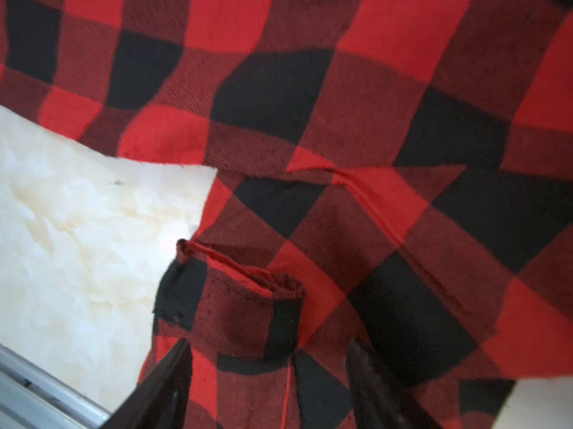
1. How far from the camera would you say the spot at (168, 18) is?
about 114 millimetres
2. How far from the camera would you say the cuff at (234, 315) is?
about 116 millimetres
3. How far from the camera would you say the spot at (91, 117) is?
about 132 millimetres
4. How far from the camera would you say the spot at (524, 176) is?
about 100 millimetres
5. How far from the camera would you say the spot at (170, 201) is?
about 133 millimetres
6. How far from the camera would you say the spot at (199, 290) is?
about 119 millimetres
